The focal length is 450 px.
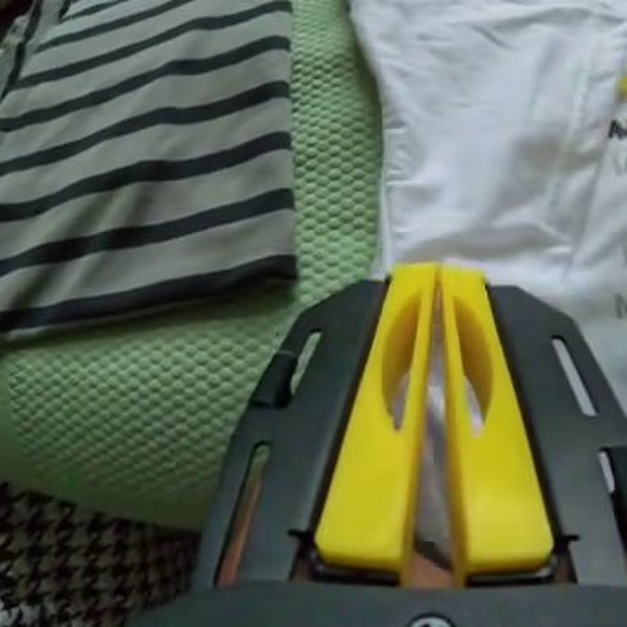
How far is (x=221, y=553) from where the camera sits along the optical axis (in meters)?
0.069

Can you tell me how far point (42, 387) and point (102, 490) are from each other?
7.5 cm

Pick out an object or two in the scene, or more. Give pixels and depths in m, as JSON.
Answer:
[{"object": "white t-shirt", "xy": [563, 157], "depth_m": 0.223}]

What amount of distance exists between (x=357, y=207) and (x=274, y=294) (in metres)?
0.066

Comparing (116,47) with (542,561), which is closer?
(542,561)

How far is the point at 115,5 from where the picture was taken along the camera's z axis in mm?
332

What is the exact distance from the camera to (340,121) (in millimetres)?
265

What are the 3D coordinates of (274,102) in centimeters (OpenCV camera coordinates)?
(-2.8, -12.6, 26.3)

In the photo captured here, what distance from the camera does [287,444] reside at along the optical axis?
82 mm

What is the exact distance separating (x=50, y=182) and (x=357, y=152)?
0.212m

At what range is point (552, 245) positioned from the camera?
21.7cm

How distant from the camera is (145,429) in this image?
0.840 feet

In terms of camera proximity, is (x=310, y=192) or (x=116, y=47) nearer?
(x=310, y=192)

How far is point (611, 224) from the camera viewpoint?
21.2 centimetres

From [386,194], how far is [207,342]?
12.6 centimetres

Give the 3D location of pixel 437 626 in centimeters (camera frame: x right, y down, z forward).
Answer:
(1.3, 4.0, 4.9)

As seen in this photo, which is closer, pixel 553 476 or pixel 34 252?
pixel 553 476

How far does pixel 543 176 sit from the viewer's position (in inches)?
8.76
